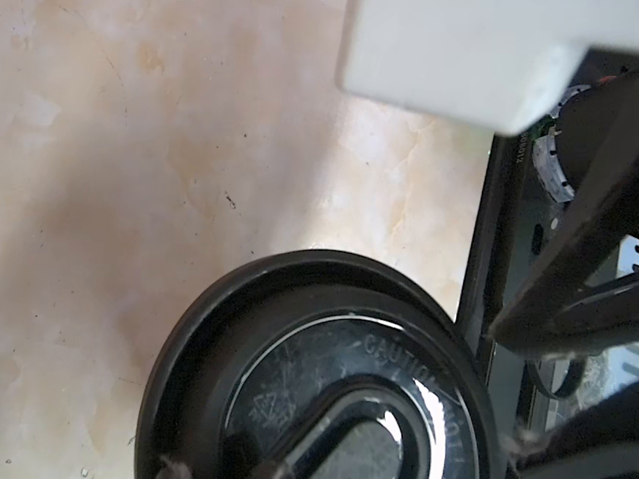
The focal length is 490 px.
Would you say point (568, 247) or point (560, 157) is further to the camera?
point (560, 157)

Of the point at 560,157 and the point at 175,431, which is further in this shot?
the point at 560,157

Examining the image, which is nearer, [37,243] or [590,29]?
[590,29]

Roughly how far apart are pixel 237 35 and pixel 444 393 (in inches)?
7.36

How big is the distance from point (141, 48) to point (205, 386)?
172mm

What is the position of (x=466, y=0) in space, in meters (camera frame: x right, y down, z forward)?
(0.015, -0.024, 0.057)

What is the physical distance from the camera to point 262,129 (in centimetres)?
24.0

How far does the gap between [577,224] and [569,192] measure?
17.3 centimetres

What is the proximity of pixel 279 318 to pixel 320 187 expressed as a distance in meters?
0.150

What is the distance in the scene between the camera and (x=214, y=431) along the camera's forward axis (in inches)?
3.83

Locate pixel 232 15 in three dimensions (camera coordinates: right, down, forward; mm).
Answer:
(-44, -105, 239)

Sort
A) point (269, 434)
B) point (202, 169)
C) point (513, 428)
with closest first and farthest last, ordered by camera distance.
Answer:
point (269, 434) < point (202, 169) < point (513, 428)

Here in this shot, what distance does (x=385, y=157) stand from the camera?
0.269 metres

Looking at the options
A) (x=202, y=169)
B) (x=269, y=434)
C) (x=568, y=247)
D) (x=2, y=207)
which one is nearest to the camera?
(x=269, y=434)

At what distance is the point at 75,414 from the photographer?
0.191 m

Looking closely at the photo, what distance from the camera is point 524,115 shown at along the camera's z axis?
66 millimetres

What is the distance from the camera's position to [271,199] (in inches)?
9.40

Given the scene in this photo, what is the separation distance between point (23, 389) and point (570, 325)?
19.3cm

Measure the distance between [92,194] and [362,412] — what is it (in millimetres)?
150

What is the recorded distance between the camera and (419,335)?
12.0cm

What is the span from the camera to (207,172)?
0.226 meters

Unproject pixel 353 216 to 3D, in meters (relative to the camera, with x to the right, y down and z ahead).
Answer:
(0.015, -0.011, 0.258)

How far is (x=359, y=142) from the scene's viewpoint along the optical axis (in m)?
0.264
